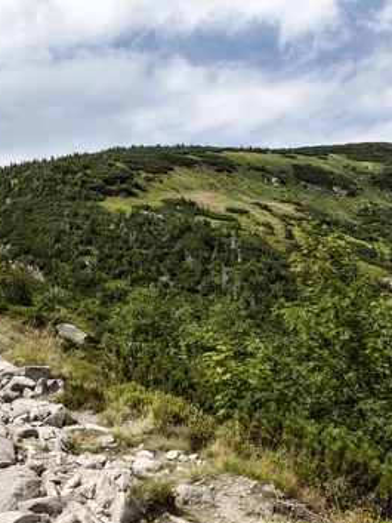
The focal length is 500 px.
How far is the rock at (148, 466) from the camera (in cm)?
622.7
